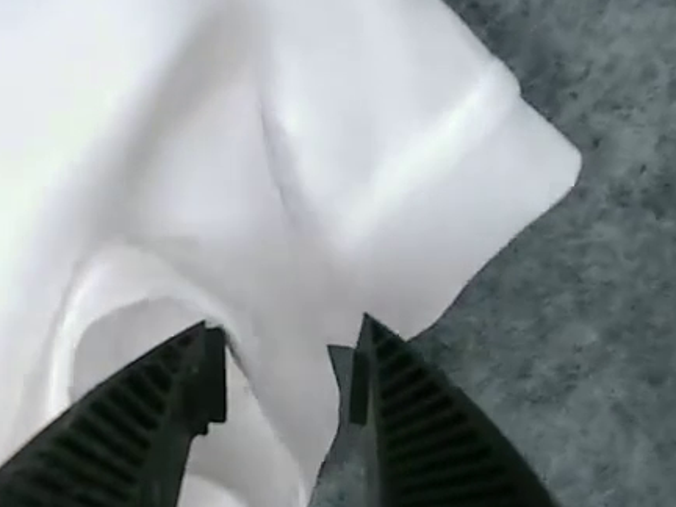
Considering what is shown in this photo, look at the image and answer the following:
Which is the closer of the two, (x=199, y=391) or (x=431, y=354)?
(x=199, y=391)

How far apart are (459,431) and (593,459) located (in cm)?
9.3

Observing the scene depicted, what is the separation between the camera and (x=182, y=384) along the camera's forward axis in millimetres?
112

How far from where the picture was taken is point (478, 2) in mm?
125

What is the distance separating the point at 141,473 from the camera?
92 mm

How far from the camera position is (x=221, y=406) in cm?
12.9

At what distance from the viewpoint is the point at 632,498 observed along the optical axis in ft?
0.619

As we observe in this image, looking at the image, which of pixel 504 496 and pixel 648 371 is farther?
pixel 648 371

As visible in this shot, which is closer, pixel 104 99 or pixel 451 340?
pixel 104 99

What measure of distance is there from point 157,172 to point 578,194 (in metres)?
0.082

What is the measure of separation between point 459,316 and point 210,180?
0.063 metres

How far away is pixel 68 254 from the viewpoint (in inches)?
5.50

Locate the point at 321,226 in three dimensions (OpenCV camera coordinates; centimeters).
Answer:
(-0.3, -0.5, 13.8)

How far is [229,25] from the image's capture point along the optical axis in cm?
12.3

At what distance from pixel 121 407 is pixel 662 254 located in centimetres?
11.0

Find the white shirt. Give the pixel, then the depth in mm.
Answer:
(88, 91), 126 mm

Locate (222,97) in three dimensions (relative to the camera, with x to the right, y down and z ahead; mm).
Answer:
(-21, -29, 129)

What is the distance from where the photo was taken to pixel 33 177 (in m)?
0.133
